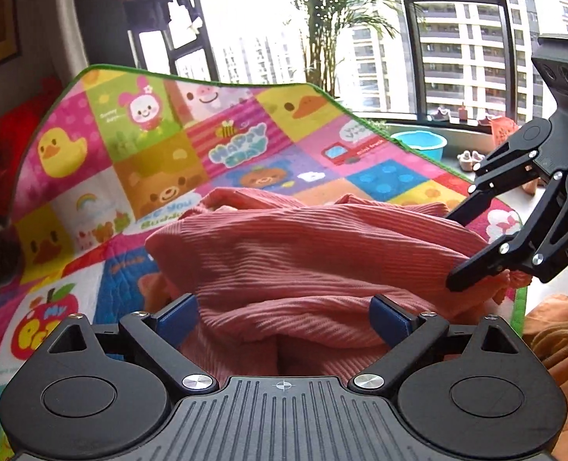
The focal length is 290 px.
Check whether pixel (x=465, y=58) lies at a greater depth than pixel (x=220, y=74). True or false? False
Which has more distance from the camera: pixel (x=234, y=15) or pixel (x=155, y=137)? pixel (x=234, y=15)
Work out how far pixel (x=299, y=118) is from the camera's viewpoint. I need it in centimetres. 64.3
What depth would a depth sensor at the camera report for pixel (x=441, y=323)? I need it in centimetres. 8.5
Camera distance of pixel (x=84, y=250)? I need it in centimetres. 57.9
